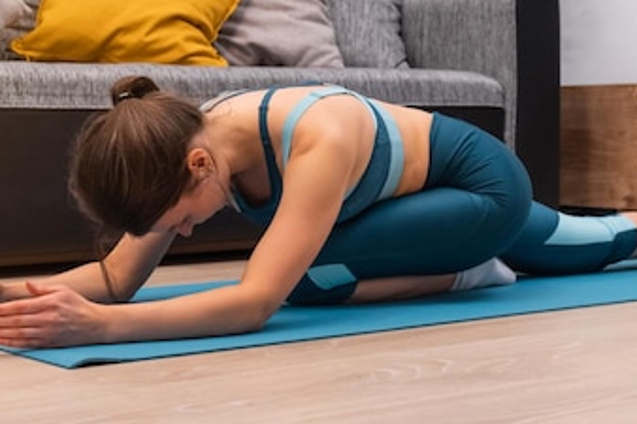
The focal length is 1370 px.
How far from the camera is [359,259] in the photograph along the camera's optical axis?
2311 mm

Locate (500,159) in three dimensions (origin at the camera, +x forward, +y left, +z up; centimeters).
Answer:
(239, -31, 9)

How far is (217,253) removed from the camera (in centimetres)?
345

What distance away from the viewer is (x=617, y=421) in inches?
57.0

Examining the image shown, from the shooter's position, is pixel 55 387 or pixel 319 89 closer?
pixel 55 387

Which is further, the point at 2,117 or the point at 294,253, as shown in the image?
the point at 2,117

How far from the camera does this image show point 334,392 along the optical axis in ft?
5.25

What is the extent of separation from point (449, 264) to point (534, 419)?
3.29ft

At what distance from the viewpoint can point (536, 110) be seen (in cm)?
365

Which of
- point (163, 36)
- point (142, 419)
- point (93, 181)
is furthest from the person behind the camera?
point (163, 36)

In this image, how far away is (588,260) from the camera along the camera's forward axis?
9.12ft

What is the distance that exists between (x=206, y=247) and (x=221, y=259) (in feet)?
0.43

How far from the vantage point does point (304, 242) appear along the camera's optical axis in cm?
192

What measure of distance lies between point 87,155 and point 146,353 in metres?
0.28

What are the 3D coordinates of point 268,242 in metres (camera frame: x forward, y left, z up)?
(1.92, 0.07, -0.04)

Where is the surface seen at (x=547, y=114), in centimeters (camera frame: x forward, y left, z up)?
(367, -61, 26)

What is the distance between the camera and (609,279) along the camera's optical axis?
2694mm

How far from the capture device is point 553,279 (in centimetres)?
272

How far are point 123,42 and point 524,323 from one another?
60.7 inches

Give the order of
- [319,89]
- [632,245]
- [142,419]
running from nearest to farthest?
[142,419] → [319,89] → [632,245]

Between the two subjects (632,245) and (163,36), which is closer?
(632,245)

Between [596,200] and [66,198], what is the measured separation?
6.05ft

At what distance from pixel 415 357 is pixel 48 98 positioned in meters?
1.33
